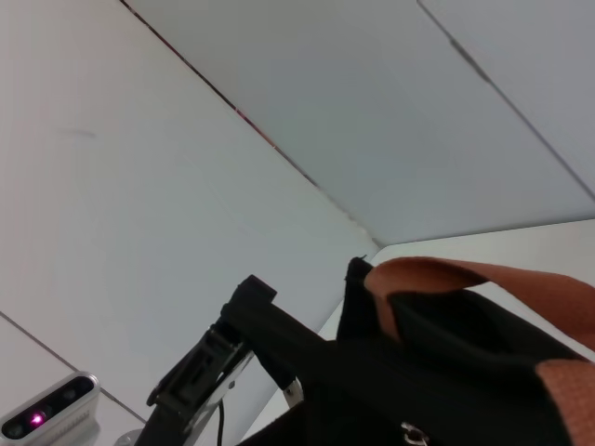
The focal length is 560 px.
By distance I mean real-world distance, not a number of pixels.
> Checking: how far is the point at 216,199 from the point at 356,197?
Estimated: 20.0 centimeters.
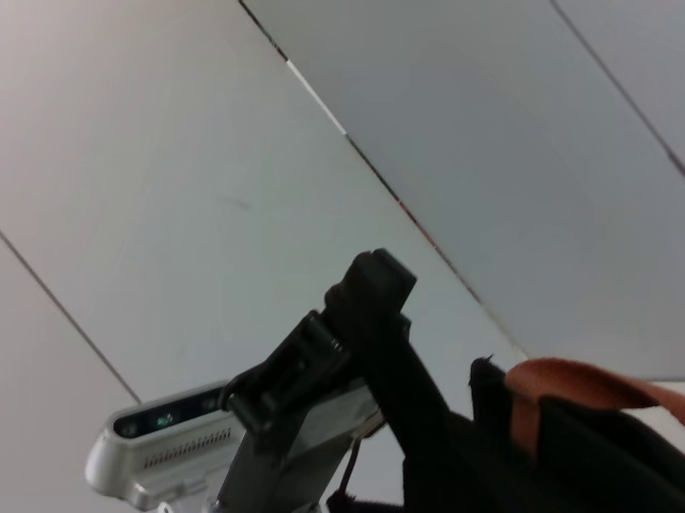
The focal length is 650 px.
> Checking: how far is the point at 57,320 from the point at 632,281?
Estimated: 60.8 centimeters.
